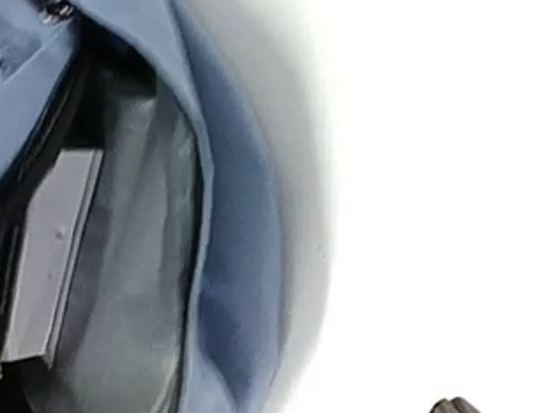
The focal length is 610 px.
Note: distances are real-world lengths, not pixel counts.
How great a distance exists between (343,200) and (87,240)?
14.0 centimetres

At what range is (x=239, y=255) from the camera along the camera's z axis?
0.248 metres

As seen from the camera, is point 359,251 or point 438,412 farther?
point 359,251

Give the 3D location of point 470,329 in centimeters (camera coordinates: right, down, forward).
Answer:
(7.3, 4.7, 21.9)

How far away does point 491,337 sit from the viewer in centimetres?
21.4

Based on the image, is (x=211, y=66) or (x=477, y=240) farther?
(x=211, y=66)

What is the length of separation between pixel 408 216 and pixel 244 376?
0.093 meters

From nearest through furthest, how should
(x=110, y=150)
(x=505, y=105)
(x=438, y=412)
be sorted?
(x=438, y=412) → (x=505, y=105) → (x=110, y=150)

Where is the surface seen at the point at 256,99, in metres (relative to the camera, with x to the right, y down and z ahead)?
(-0.008, -0.049, 0.278)

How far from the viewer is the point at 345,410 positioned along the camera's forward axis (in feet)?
0.831

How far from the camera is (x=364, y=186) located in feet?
0.806

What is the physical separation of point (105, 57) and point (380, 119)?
0.482ft

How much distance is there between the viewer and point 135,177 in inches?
11.60

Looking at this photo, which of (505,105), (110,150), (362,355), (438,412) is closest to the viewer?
(438,412)

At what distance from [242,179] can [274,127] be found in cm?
3.5

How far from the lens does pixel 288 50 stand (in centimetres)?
26.5

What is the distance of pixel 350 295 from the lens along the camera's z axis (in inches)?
9.88

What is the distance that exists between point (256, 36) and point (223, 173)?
0.072 m

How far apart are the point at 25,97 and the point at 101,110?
0.158 feet

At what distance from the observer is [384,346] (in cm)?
24.2

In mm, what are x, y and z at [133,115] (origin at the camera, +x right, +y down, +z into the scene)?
(-71, -45, 296)

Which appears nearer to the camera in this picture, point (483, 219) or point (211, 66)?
point (483, 219)

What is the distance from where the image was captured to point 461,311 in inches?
8.69
